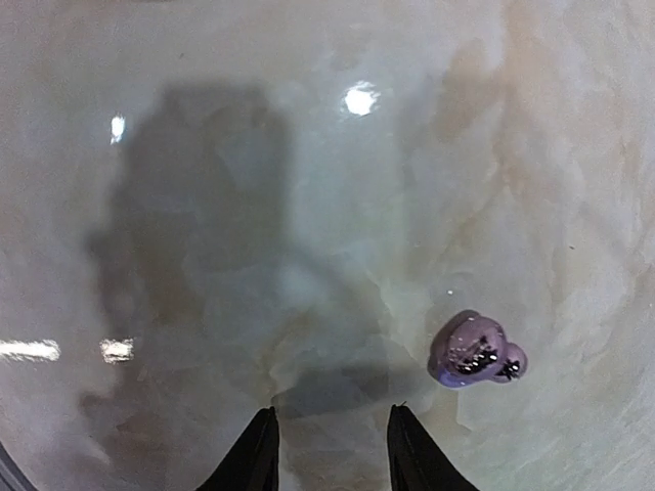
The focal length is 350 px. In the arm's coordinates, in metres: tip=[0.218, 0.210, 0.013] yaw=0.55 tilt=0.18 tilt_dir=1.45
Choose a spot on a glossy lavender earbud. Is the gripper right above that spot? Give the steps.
Glossy lavender earbud: at (474, 351)
Where the gripper would land: (330, 408)
Offset right in the image ≈ 0.043 m
Offset up in the image ≈ 0.020 m
Image right, in the arm's axes = (cos(yaw), sin(yaw)) = (cos(0.55), sin(0.55)) = (0.853, 0.523)
Image up, in the arm's axes = (-sin(yaw), cos(yaw)) = (-0.523, 0.853)
Move = offset right * image right + offset up * image up = 0.043 * (0.853, 0.523) + 0.020 * (-0.523, 0.853) = (0.026, 0.040) m
Target = tip + move = (0.218, 0.210) + (0.026, 0.040) = (0.244, 0.250) m
Distance to move = sqrt(0.026^2 + 0.040^2) = 0.048 m
Lined up (within 0.02 m)? 0.048 >= 0.02, so no
